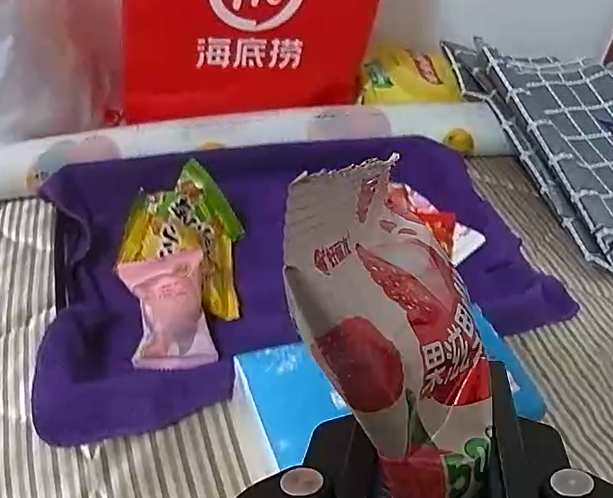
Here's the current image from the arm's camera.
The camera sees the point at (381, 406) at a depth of eight centimetres.
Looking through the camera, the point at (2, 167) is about forty centimetres away.
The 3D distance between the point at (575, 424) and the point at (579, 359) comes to six centimetres.
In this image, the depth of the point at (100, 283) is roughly thirty-seven centimetres.
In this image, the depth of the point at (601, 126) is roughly fifty-seven centimetres.
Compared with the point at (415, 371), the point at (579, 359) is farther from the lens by thirty centimetres.
